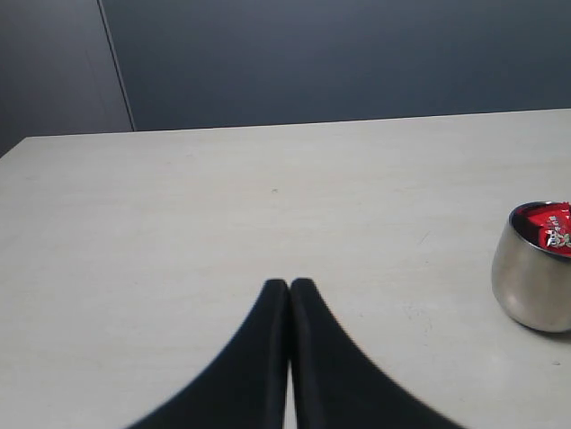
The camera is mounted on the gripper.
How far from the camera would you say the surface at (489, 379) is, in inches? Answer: 12.5
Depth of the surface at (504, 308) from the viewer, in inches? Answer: 14.3
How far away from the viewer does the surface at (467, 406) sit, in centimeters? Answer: 30.3
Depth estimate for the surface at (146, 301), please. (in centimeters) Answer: 40.0
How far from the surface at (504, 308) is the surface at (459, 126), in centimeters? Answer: 39.7
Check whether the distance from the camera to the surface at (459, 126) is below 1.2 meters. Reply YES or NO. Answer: YES
